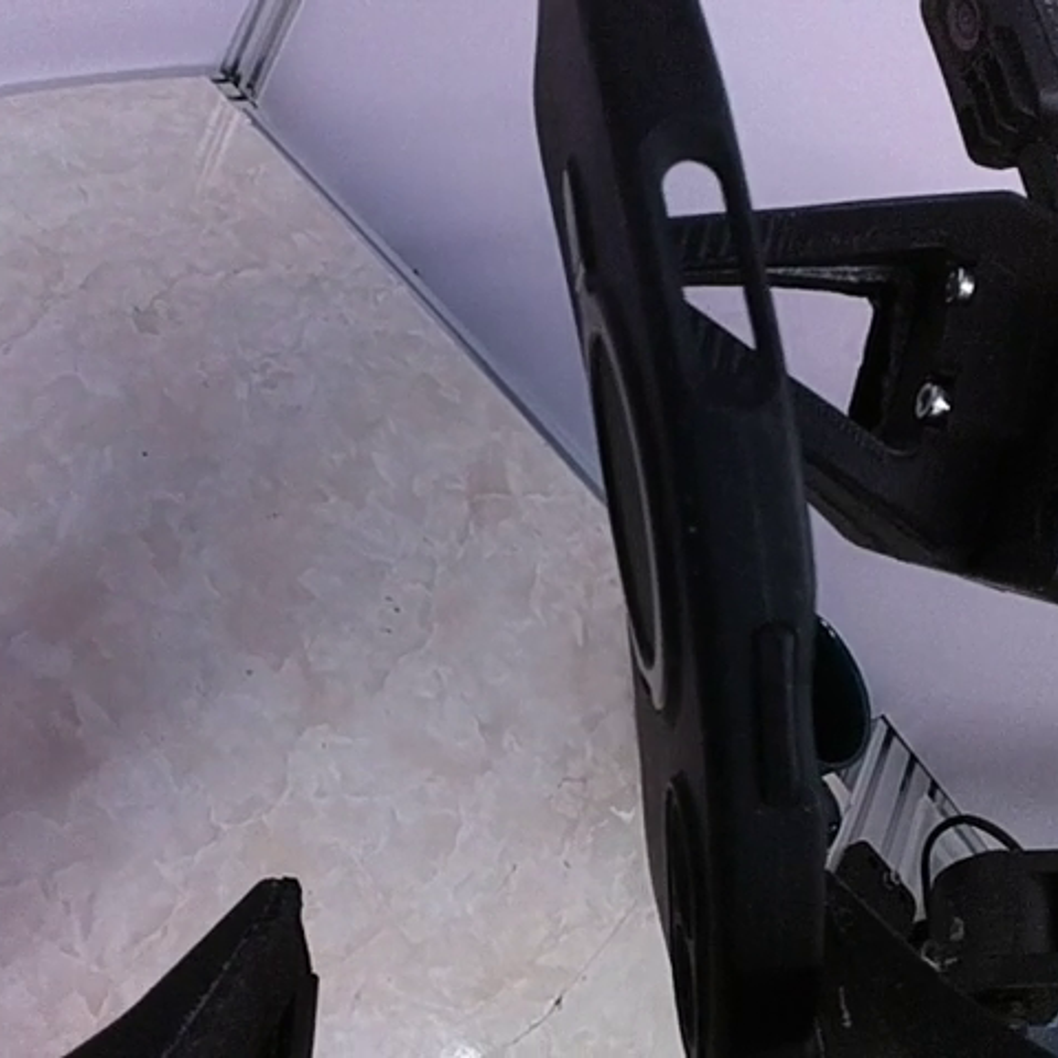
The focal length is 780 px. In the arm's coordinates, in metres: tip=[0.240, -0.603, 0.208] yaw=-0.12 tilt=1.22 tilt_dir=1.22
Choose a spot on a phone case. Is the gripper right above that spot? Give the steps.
Phone case: pixel (708, 552)
Where the gripper would land: (543, 915)
Gap right in the image: about -0.017 m, ignoring height (the point only appears right of the landing spot because of the viewpoint)
Gap up in the image: about 0.018 m
Image right, in the arm's axes = (cos(yaw), sin(yaw)) = (cos(-0.12), sin(-0.12)) = (0.993, -0.120)
Image up, in the arm's axes = (-sin(yaw), cos(yaw)) = (0.120, 0.993)
Move = gap right * image right + gap up * image up = -0.017 * (0.993, -0.120) + 0.018 * (0.120, 0.993) = (-0.015, 0.020) m
New position = tip + move = (0.240, -0.603) + (-0.015, 0.020) = (0.225, -0.583) m
Distance to move = sqrt((-0.015)^2 + 0.020^2) = 0.025 m
Lined up (within 0.02 m)? 0.025 >= 0.02, so no
